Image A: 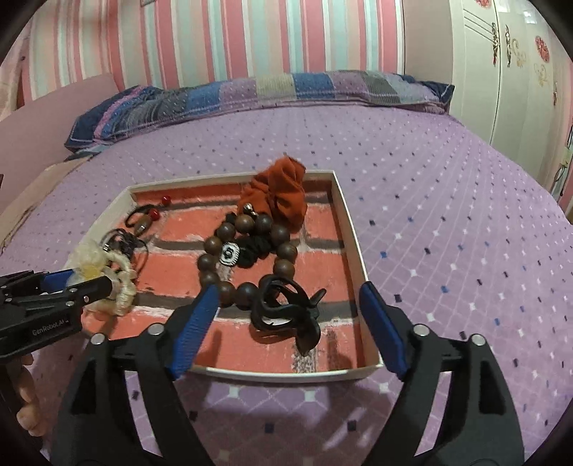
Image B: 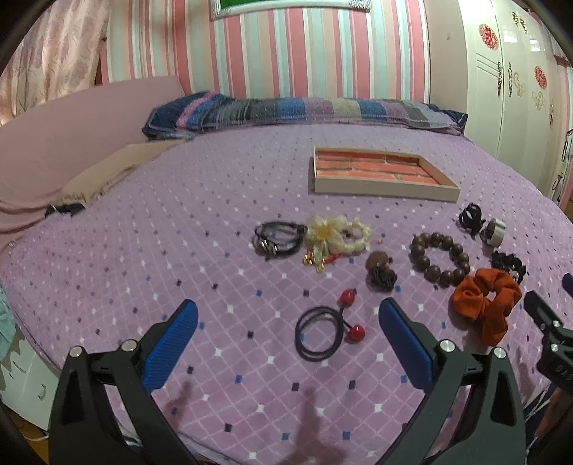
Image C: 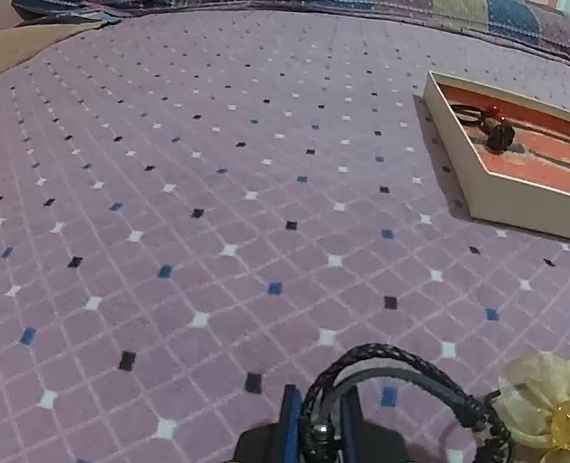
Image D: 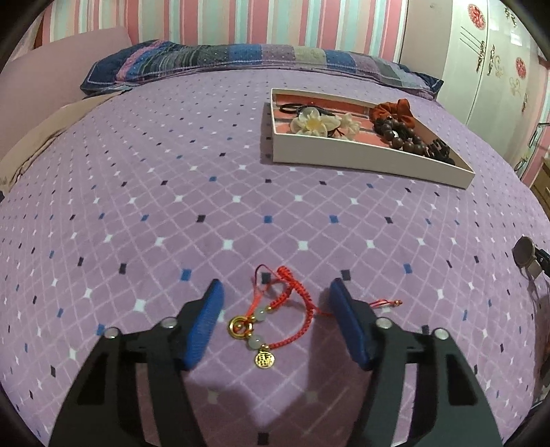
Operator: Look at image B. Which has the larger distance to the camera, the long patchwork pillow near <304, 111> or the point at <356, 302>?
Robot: The long patchwork pillow near <304, 111> is further away.
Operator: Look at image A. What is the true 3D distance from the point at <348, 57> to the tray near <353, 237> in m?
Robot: They're about 1.541 m apart.
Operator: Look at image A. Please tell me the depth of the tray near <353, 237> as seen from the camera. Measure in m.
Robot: Looks like 0.189 m.
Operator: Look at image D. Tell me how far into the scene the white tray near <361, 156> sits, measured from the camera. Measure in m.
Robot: It's roughly 0.213 m from the lens.
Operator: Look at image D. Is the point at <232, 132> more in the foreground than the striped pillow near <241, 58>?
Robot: Yes
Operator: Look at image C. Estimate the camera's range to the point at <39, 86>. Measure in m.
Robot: It's 0.481 m away.
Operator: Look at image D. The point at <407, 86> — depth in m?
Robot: It's 0.872 m away.
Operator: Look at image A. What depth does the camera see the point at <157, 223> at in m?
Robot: 0.271 m.
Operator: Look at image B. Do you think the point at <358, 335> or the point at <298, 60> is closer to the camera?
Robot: The point at <358, 335>, it seems.
